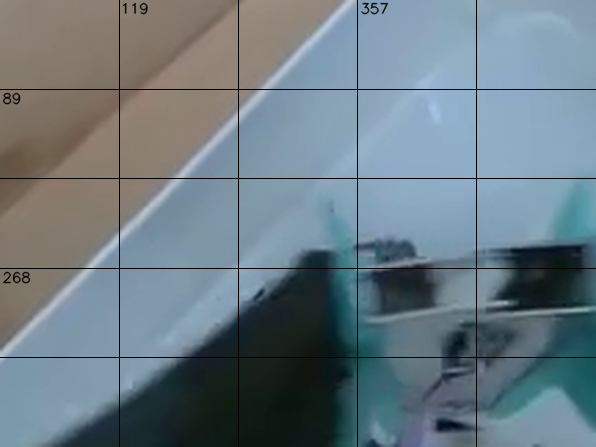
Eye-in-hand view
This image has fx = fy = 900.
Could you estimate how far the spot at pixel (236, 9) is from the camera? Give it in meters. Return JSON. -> {"result_m": 0.255}
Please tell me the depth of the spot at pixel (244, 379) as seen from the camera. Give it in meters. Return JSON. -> {"result_m": 0.075}
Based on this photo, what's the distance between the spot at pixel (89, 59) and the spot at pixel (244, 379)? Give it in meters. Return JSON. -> {"result_m": 0.206}
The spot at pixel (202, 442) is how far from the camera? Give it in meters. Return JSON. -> {"result_m": 0.064}
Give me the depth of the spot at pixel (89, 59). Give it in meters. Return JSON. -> {"result_m": 0.264}
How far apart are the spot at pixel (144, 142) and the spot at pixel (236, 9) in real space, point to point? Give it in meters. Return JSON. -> {"result_m": 0.046}
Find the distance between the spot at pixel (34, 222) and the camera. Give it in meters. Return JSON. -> {"result_m": 0.269}
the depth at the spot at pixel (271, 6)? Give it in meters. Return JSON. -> {"result_m": 0.253}
